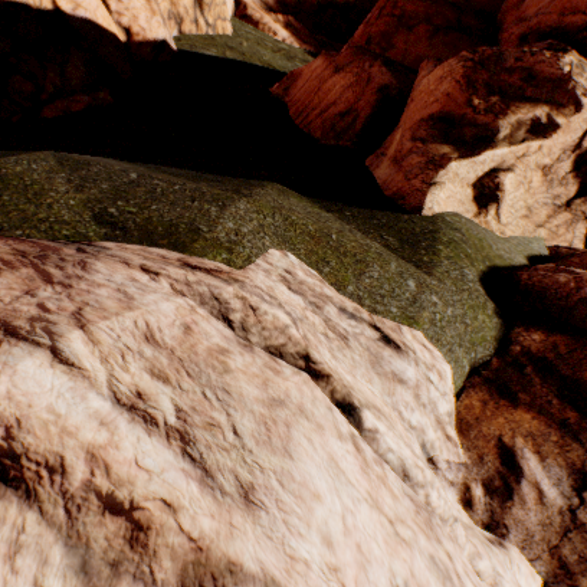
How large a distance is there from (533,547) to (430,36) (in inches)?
494

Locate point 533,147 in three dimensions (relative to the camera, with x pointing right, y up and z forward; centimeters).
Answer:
(379, 234, 753)

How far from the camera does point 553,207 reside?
8931 millimetres

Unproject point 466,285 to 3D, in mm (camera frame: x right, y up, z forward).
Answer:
(1935, 99, 5339)

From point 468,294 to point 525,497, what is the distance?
2117mm

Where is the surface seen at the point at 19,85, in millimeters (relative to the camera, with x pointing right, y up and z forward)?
(-7936, 6017, 12546)

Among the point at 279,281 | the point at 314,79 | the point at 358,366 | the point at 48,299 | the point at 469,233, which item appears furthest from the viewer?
the point at 314,79

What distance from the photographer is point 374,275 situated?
4.91m

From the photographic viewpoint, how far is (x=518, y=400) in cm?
472

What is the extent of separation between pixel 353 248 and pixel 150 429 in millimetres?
3734

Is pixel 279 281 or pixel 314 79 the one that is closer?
pixel 279 281

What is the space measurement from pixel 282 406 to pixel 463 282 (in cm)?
389

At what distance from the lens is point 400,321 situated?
4.61 meters

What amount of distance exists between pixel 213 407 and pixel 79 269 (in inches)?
54.6

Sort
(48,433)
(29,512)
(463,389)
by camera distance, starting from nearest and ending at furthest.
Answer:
(29,512)
(48,433)
(463,389)

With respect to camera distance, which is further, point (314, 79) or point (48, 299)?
point (314, 79)

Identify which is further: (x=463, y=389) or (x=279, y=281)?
(x=463, y=389)

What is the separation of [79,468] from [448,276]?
15.2 feet

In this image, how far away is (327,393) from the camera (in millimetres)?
2834

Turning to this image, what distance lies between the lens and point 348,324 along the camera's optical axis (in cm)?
411

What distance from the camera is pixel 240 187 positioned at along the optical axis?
5.87 meters

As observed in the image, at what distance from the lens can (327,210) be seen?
6396mm
